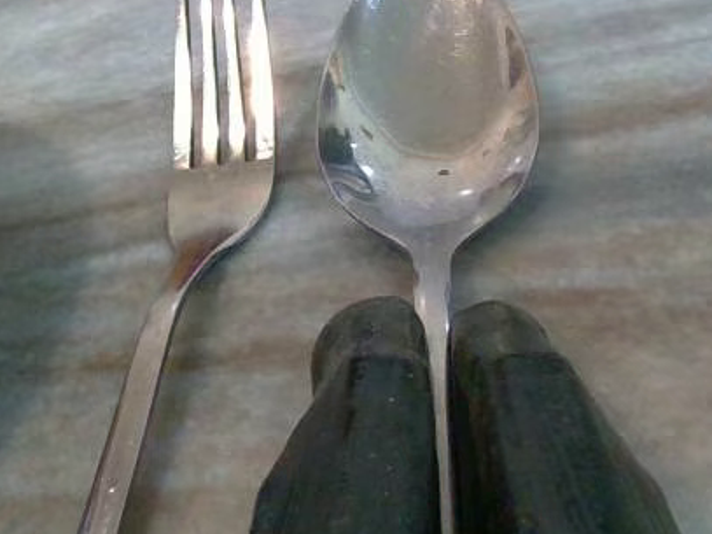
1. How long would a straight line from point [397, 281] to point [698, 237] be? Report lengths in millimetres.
~48 mm
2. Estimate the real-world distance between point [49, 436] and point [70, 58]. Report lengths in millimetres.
~121 mm
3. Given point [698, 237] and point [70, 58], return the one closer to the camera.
point [698, 237]
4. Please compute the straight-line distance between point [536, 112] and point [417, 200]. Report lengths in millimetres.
~27 mm
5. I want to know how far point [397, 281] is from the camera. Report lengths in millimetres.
~123 mm
